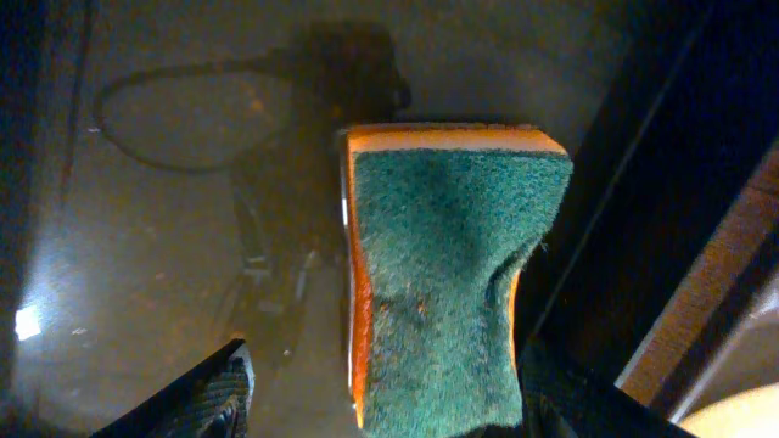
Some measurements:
Query: how far ahead of the gripper tips is the sponge at 444,268 along its axis
I need it in cm. Roughly is fine.
Result: 2 centimetres
Query: wrist camera: gripper needs up or down to point at the sponge at 444,268?
[A] up [B] down
Result: [A] up
